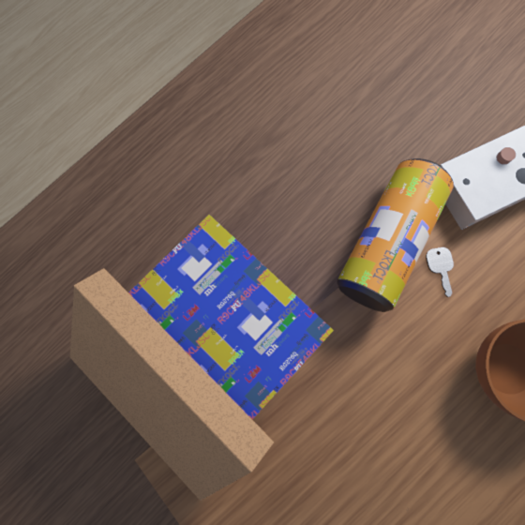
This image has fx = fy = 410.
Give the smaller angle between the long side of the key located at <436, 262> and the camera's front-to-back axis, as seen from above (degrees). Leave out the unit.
5
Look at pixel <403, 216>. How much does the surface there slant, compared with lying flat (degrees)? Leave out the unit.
10
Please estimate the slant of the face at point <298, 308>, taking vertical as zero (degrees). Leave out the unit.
90
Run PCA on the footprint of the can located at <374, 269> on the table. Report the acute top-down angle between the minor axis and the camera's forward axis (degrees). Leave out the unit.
61
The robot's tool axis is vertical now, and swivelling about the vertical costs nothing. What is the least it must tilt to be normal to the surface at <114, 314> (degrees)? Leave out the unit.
33
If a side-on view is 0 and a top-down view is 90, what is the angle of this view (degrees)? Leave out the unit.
77
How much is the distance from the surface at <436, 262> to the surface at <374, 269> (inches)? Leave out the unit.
3
